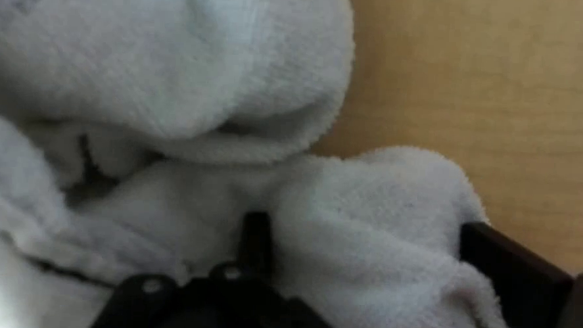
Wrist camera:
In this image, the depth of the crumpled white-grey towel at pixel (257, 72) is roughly 11.9 centimeters.
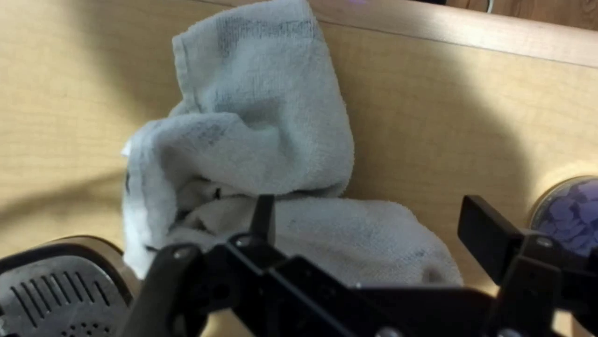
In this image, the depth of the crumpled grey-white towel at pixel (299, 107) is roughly 18.3 centimeters.
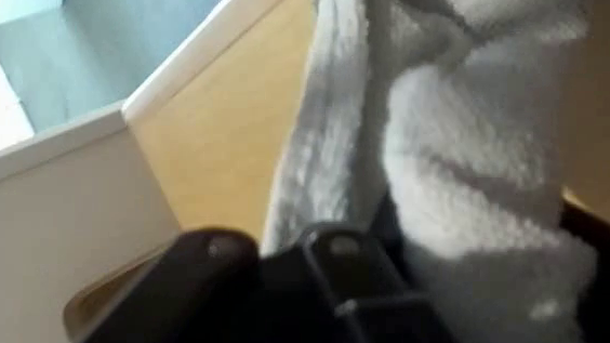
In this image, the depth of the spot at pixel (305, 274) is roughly 12.7 centimeters.
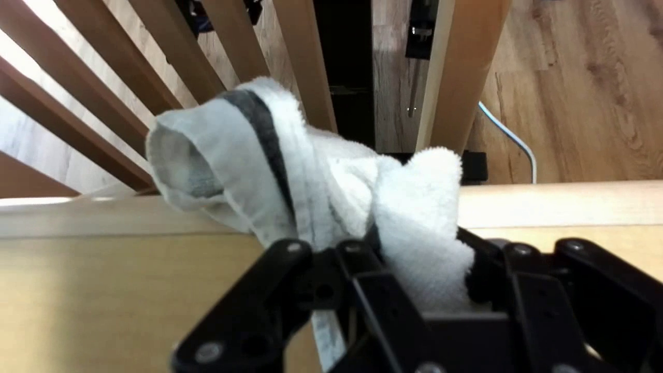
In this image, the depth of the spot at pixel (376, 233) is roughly 13.7 centimeters.
